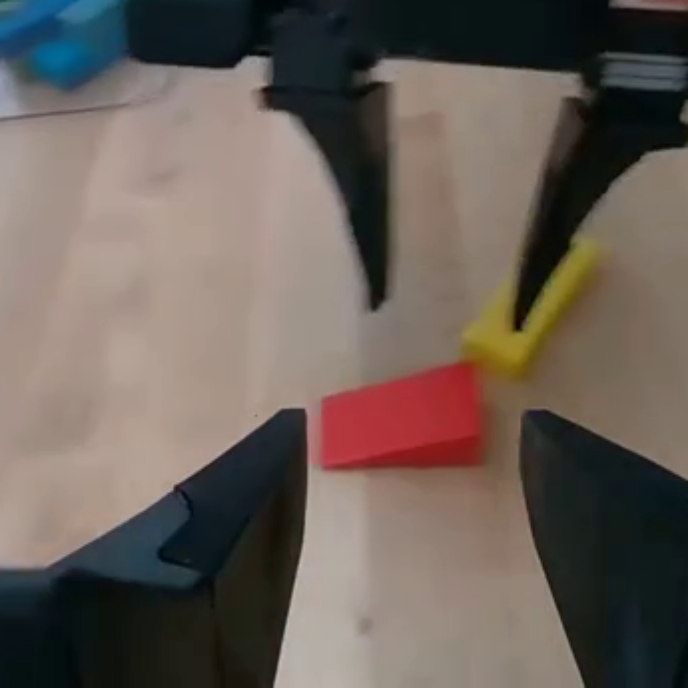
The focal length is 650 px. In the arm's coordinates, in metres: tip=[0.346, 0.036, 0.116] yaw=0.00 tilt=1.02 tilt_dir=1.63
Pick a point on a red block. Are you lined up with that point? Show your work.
Red block: at (403, 421)
Spot straight below the gripper: (425, 632)
Error right in the image ≈ -0.004 m
Error up in the image ≈ 0.066 m
Image right, in the arm's axes = (cos(yaw), sin(yaw)) = (cos(0.00), sin(0.00)) = (1.000, 0.000)
Image up, in the arm's axes = (-sin(yaw), cos(yaw)) = (0.000, 1.000)
Move = error right * image right + error up * image up = -0.004 * (1.000, 0.000) + 0.066 * (0.000, 1.000) = (-0.004, 0.066) m
New position = tip + move = (0.346, 0.036) + (-0.004, 0.066) = (0.342, 0.102) m
Length of the move = sqrt((-0.004)^2 + 0.066^2) = 0.066 m
Lined up (within 0.02 m)? 0.066 >= 0.02, so no
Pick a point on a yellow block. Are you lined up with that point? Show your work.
Yellow block: at (501, 347)
Spot straight below the gripper: (425, 632)
Error right in the image ≈ 0.034 m
Error up in the image ≈ 0.096 m
Image right, in the arm's axes = (cos(yaw), sin(yaw)) = (cos(0.00), sin(0.00)) = (1.000, 0.000)
Image up, in the arm's axes = (-sin(yaw), cos(yaw)) = (0.000, 1.000)
Move = error right * image right + error up * image up = 0.034 * (1.000, 0.000) + 0.096 * (0.000, 1.000) = (0.034, 0.096) m
New position = tip + move = (0.346, 0.036) + (0.034, 0.096) = (0.380, 0.132) m
Length of the move = sqrt(0.034^2 + 0.096^2) = 0.102 m
Lined up (within 0.02 m)? 0.102 >= 0.02, so no
